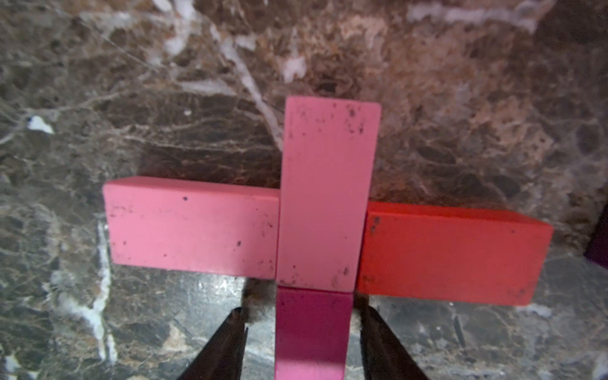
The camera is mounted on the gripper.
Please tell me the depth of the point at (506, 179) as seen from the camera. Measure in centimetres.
8.1 cm, roughly.
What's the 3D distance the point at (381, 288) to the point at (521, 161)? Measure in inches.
Looks like 2.7 in.
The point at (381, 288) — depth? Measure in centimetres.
Looks like 7.7 cm.
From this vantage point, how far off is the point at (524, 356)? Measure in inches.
Roughly 3.9 in.
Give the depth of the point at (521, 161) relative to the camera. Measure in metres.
Around 0.079 m.
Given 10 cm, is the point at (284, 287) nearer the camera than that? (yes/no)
yes
